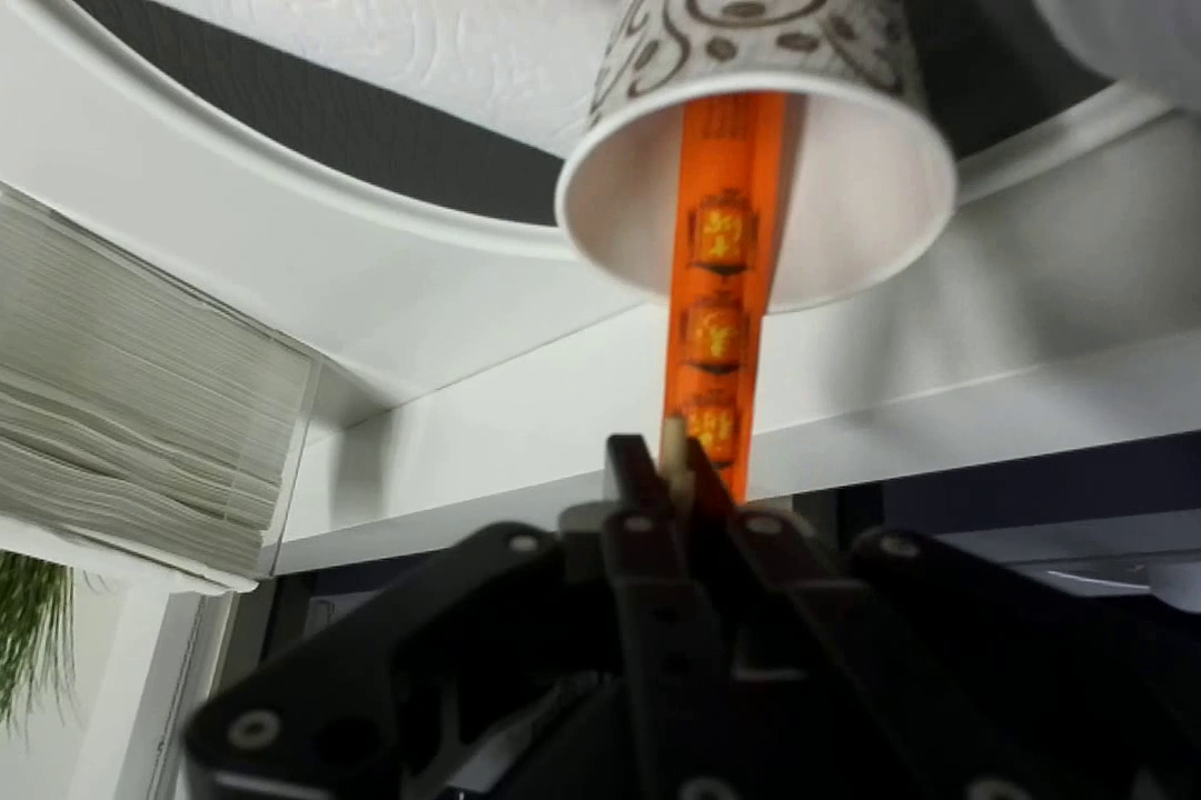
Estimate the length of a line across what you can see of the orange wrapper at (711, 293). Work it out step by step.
Physical size ~ 2.6 cm
Edge pixels: (670, 291), (768, 297)
Size in the image = sqrt((768 - 670)**2 + (297 - 291)**2) = 98 px
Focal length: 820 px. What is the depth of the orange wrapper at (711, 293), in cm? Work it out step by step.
Distance from the camera = focal length * physical size / size in the image = 820 * 2.6 / 98 = 21.8 cm
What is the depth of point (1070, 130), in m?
0.300
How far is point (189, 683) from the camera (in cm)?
112.7
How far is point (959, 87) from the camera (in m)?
0.290
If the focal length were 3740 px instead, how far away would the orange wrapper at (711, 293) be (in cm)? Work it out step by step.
Distance from the camera = focal length * physical size / size in the image = 3740 * 2.6 / 98 = 99.2 cm
